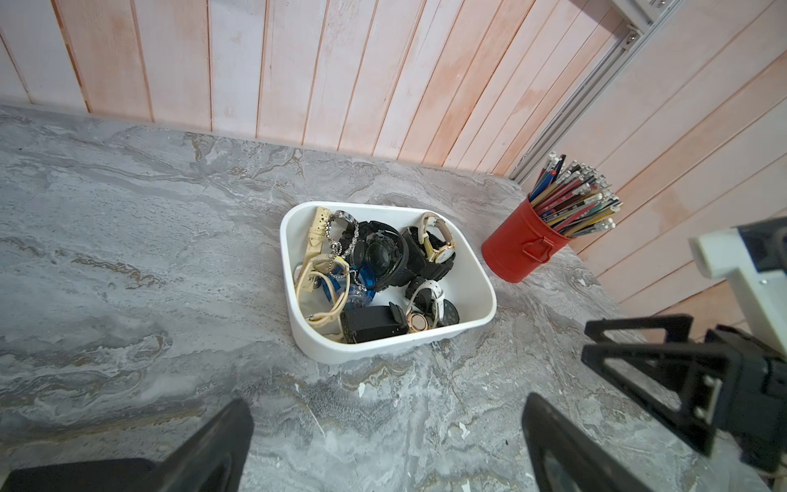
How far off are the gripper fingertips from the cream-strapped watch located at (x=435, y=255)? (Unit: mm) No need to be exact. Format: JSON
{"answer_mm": 253}

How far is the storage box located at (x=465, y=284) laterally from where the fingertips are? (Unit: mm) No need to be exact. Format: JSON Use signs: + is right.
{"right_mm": 104}

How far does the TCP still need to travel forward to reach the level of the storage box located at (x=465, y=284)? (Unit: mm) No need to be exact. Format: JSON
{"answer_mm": 243}

